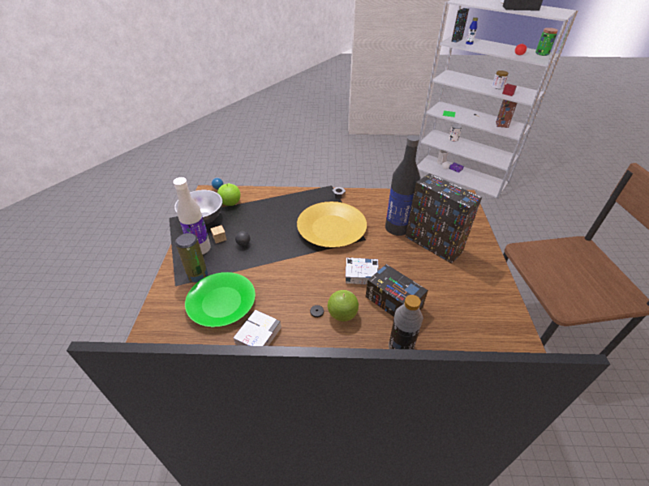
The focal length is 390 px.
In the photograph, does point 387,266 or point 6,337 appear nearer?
point 387,266

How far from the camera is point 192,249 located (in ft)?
3.084

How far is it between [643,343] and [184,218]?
219.8 centimetres

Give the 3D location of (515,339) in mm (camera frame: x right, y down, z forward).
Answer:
(444, 225, 895)

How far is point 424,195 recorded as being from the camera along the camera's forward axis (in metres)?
1.018

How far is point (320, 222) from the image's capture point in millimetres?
1193

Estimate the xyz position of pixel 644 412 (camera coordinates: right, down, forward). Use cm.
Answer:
(136.5, 72.5, 164.3)

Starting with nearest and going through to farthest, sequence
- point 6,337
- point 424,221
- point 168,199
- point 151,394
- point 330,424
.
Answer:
point 151,394
point 330,424
point 424,221
point 6,337
point 168,199

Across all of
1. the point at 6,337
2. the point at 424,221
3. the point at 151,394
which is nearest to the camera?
the point at 151,394

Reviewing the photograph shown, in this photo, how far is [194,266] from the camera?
975mm

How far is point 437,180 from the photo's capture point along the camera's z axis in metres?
1.022

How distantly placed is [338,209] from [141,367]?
0.717 m

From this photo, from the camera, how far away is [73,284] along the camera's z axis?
7.054 ft

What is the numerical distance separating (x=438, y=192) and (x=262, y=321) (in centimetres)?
54.2

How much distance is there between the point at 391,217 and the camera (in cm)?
112.4

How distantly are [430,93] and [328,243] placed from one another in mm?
1954

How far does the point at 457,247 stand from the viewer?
103.0 cm

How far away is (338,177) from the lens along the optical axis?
115.56 inches

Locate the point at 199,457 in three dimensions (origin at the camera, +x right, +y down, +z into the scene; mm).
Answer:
(-351, 600, 1078)

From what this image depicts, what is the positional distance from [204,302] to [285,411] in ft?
1.084

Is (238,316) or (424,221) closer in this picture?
(238,316)

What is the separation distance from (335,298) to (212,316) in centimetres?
30.4
